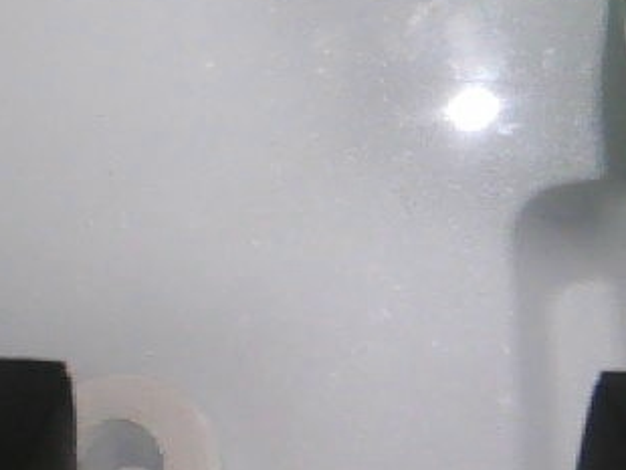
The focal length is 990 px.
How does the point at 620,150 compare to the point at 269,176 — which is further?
the point at 269,176

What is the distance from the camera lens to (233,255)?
1.525ft

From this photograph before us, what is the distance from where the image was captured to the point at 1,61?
537 mm

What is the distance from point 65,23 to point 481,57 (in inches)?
8.88

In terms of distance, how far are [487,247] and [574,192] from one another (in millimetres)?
46

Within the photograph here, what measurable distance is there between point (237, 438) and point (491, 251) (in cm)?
13.9

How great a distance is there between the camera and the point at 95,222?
487mm

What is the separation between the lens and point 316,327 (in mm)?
444

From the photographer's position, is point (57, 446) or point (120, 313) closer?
point (57, 446)

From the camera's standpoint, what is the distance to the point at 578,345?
41.6 cm

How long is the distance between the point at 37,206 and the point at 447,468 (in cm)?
23.9

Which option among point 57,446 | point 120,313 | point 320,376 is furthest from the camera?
point 120,313

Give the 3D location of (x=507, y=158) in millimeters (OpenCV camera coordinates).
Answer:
(90, -35, 452)

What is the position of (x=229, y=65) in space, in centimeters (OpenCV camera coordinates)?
(-4.3, -8.7, 50.5)

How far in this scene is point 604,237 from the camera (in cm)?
42.9

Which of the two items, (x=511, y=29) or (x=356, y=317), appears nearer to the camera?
(x=356, y=317)

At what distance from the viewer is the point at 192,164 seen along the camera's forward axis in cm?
48.7

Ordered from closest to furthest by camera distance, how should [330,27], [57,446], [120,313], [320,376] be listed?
[57,446]
[320,376]
[120,313]
[330,27]

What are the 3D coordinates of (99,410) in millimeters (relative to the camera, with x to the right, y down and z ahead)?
(-93, 76, 436)

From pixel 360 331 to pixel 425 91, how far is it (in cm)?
12.3

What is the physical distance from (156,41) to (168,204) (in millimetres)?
96

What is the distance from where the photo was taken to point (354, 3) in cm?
50.3

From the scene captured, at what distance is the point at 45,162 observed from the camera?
0.506 metres
